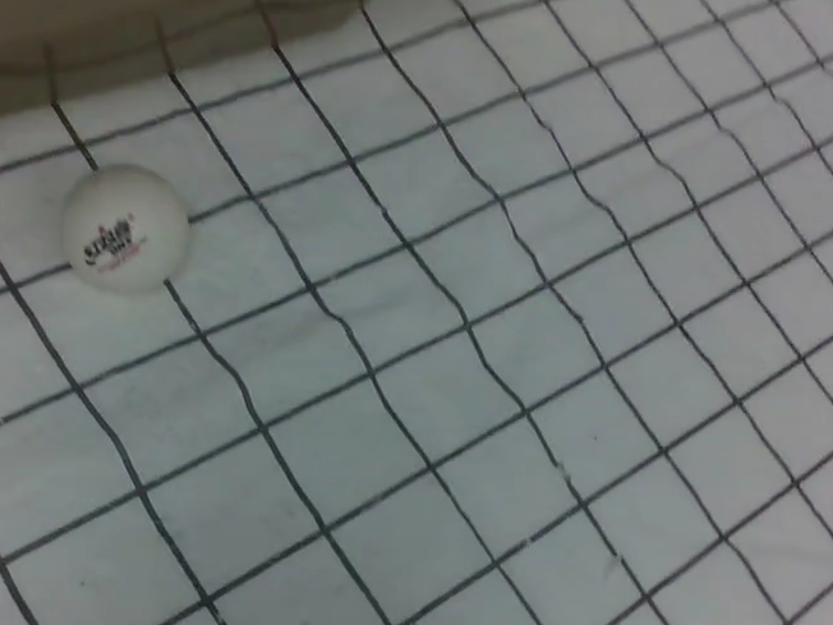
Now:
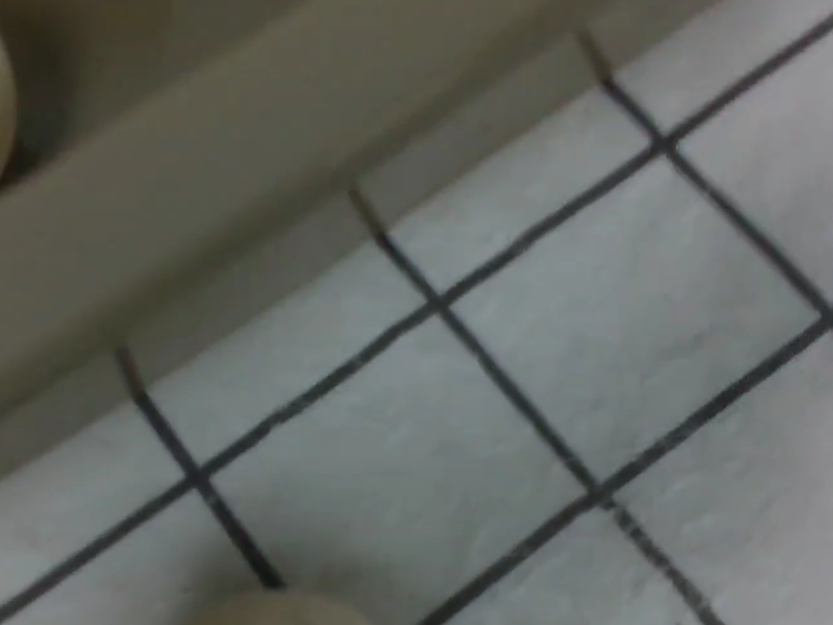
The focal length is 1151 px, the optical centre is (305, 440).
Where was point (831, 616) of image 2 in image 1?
[330, 249]
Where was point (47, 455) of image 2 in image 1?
[10, 115]
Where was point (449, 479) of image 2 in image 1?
[188, 167]
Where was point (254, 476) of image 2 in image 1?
[105, 145]
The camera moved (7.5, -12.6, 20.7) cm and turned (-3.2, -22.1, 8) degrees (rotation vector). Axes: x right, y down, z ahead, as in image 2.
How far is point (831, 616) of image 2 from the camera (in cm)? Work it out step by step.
Match in image 1: (330, 249)
Lens distortion: small
Without the rotation = (330, 249) rotated by (3.2, 22.1, -8) degrees = (768, 128)
Disparity in y = 128 - 616 = -488 px
Pixels from centre = 128 - 440 = -312 px
Depth = (focal length * move down - pixels from centre * move ahead) / disparity = (1151 * (-12.6) - (-312) * 20.7) / (-488) = (-14502.6 - (-6458.4)) / (-488) = -8044.2 / (-488) = 16.5 cm
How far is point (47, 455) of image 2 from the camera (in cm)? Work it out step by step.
Match in image 1: (10, 115)
Lens distortion: small
Without the rotation = (10, 115) rotated by (3.2, 22.1, -8) degrees = (412, 68)
Disparity in y = 68 - 455 = -387 px
Pixels from centre = 68 - 440 = -372 px
Depth = (focal length * move down - pixels from centre * move ahead) / disparity = (1151 * (-12.6) - (-372) * 20.7) / (-387) = (-14502.6 - (-7700.4)) / (-387) = -6802.2 / (-387) = 17.6 cm
